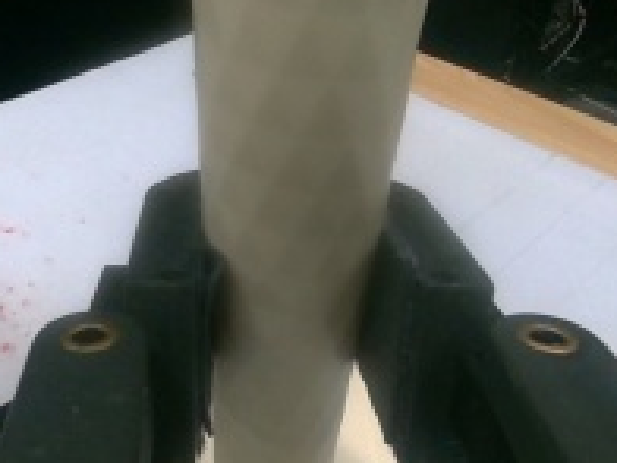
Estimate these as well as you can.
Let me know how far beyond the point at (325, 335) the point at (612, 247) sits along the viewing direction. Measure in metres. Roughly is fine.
0.26 meters
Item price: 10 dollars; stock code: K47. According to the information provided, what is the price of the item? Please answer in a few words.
10 dollars
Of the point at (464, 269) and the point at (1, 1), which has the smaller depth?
The point at (464, 269)
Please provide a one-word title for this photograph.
Gripper
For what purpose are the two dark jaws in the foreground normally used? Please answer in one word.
Gripping
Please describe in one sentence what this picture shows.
Two dark gripper jaws hold an upright, greyish-beige cylindrical object above a white surface with some red specks on the left.
